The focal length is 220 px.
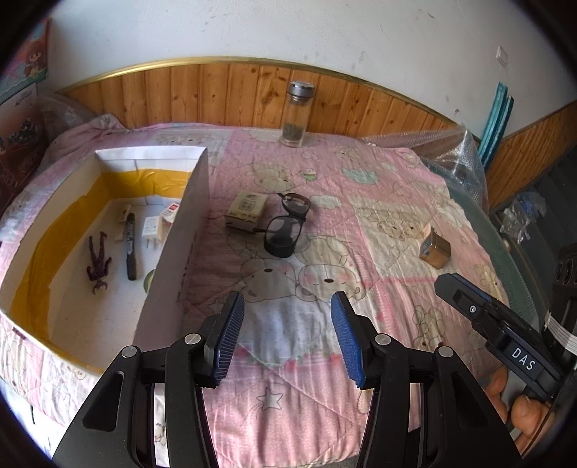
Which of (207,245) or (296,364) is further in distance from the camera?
(207,245)

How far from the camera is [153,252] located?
0.294m

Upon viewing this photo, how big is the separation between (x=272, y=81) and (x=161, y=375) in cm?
71.7

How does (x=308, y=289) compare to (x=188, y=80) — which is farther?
(x=188, y=80)

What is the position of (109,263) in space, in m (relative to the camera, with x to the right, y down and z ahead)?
(-0.269, 0.038, 0.261)

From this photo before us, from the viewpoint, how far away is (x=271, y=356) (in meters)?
0.234

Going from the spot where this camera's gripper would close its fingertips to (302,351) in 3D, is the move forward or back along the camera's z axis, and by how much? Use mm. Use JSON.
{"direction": "forward", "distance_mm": 113}

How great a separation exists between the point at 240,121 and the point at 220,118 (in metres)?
0.065

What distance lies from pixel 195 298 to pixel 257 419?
169 mm

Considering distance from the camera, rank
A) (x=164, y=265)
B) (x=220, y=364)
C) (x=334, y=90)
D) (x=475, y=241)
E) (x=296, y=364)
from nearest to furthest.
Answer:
(x=220, y=364) → (x=164, y=265) → (x=296, y=364) → (x=475, y=241) → (x=334, y=90)

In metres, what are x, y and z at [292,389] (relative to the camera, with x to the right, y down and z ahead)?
(0.008, 0.170, 0.210)

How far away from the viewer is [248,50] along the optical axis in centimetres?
46.4

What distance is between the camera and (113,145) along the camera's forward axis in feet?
1.611

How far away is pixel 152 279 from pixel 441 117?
103.6 cm

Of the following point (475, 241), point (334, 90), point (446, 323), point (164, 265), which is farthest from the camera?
point (334, 90)

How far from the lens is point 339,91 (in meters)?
0.587

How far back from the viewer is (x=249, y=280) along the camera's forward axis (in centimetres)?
29.8

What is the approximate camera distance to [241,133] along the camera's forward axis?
607 mm

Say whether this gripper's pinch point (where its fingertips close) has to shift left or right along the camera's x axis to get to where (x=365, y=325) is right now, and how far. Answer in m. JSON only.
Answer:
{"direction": "right", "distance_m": 0.034}

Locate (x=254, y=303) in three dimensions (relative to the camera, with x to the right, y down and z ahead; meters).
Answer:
(-0.041, 0.083, 0.276)

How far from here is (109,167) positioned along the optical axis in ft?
0.921

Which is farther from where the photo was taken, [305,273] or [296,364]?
[305,273]

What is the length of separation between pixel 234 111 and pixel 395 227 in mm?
576

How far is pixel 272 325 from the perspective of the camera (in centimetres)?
26.0

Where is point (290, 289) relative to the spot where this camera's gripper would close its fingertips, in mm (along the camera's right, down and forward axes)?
(7, 35, 169)

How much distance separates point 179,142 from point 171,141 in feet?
0.100

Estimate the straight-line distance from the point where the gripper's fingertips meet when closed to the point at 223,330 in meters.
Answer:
0.054
